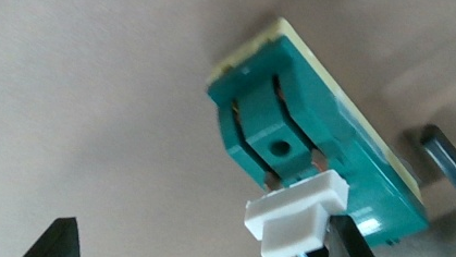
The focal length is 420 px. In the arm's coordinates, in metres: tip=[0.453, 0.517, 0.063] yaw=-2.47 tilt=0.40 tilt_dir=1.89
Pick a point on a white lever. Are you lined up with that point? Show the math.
White lever: at (299, 218)
Where the gripper would land: (227, 123)
Gap right in the picture ≈ 0.037 m
Gap up in the picture ≈ 0.004 m
Picture right, in the arm's axes = (cos(yaw), sin(yaw)) = (cos(-2.47), sin(-2.47)) = (-0.783, -0.622)
Picture up, in the arm's axes = (-sin(yaw), cos(yaw)) = (0.622, -0.783)
Move = gap right × picture right + gap up × picture up = 0.037 × (-0.783, -0.622) + 0.004 × (0.622, -0.783) = (-0.026, -0.026) m
Target = tip + move = (0.453, 0.517) + (-0.026, -0.026) = (0.427, 0.491) m
Distance to move = √((-0.026)² + (-0.026)²) = 0.037 m
Lined up (within 0.02 m)? 0.037 ≥ 0.02, so no
